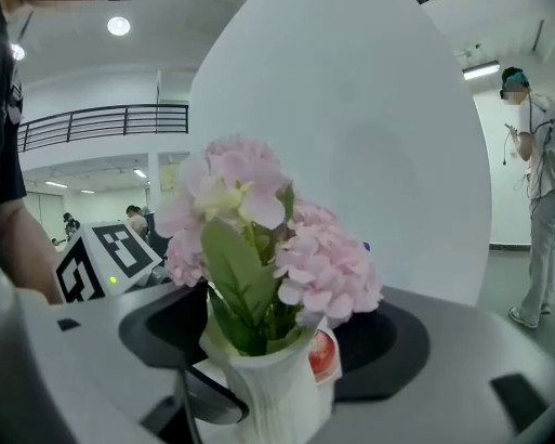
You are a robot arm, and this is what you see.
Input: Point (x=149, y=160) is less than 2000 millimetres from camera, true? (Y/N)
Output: N.
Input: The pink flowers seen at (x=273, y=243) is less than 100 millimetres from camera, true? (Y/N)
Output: Y.
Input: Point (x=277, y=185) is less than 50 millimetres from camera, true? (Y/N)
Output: N.
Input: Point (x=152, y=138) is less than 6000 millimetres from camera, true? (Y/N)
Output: Y.
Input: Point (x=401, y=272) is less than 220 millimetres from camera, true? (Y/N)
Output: N.
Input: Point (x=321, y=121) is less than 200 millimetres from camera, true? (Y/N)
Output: N.
